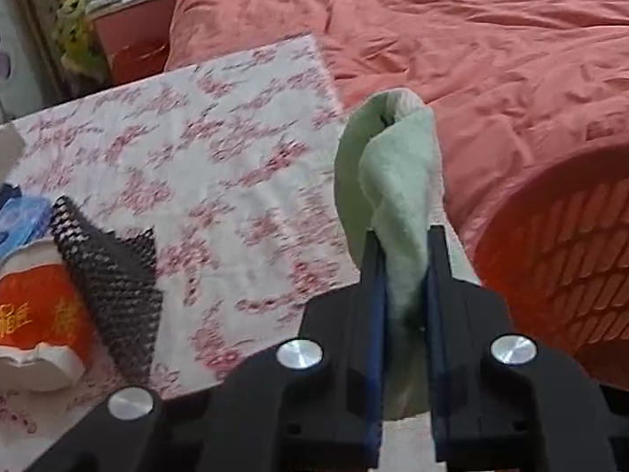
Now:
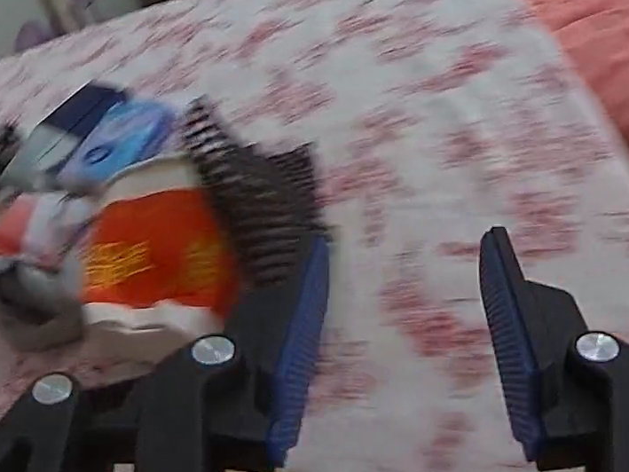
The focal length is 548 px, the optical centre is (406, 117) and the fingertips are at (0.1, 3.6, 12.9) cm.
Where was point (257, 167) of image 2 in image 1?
[106, 248]
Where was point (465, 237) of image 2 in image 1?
[256, 296]
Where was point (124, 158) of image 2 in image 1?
[16, 242]
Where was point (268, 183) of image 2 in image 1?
[113, 260]
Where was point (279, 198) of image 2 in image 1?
[120, 270]
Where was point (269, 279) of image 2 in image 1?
[109, 328]
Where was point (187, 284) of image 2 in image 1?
[55, 332]
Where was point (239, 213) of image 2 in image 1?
[88, 281]
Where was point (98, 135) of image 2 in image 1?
out of view
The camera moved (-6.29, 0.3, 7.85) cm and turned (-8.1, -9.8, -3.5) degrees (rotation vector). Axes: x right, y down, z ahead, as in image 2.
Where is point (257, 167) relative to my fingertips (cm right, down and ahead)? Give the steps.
Match in image 1: (106, 248)
Lens distortion: too large to triangulate
Depth ≈ 22.5 cm
Right of the camera ≈ -6.3 cm
Down from the camera ≈ 2.1 cm
Offset = (right, down, depth) − fingertips = (-6.3, 2.1, 22.5) − (0.1, 3.6, 12.9) = (-6.4, -1.5, 9.6) cm
Between the fingers? no
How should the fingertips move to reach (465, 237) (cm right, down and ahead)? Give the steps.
Match in image 1: (256, 296)
Lens distortion: too large to triangulate
Depth ≈ 22.5 cm
Right of the camera = (x − centre x) × depth ÷ focal length = (465 − 406) × 22.5 ÷ 548 = 2.4 cm
Down from the camera = (y − centre y) × depth ÷ focal length = (237 − 117) × 22.5 ÷ 548 = 4.9 cm
Offset = (right, down, depth) − fingertips = (2.4, 4.9, 22.5) − (0.1, 3.6, 12.9) = (2.3, 1.3, 9.6) cm
Between the fingers? no
